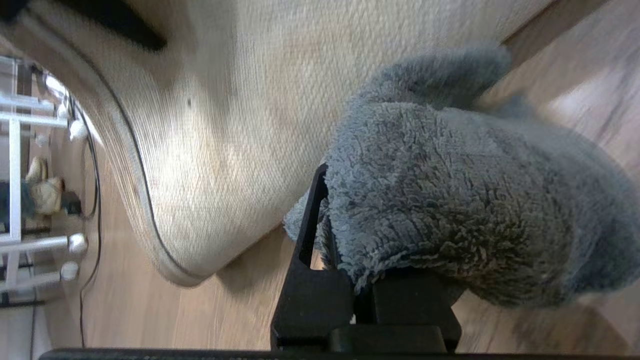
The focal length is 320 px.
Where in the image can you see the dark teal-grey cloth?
(465, 200)

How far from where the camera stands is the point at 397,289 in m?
0.081

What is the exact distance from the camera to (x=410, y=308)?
7.6cm

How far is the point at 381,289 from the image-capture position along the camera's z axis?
8.1cm

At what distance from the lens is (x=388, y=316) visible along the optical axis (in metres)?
0.074
